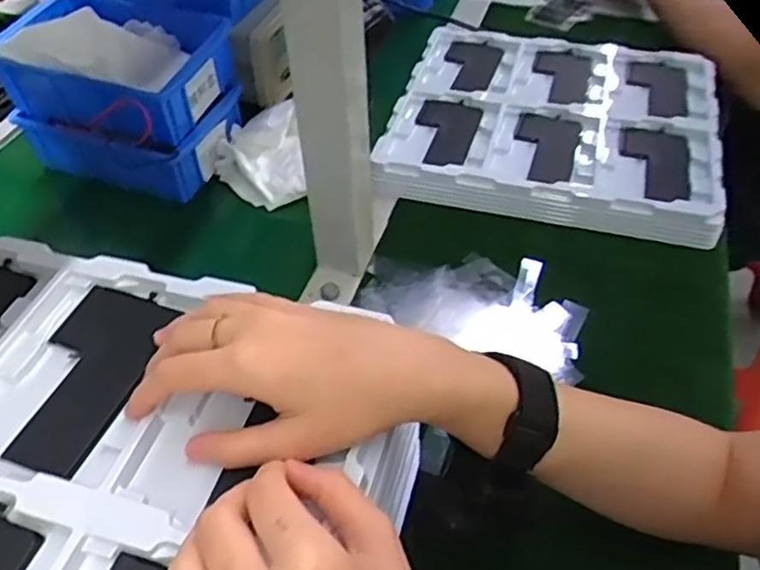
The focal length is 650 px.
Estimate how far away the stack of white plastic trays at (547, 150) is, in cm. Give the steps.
Edges: (375, 146), (726, 205)
Physical size ≈ 36.5 cm
Size in pixels = √((726 - 375)² + (205 - 146)²) = 356 px
Depth = focal length × physical size / size in pixels = 650 × 36.5 / 356 = 66.6 cm
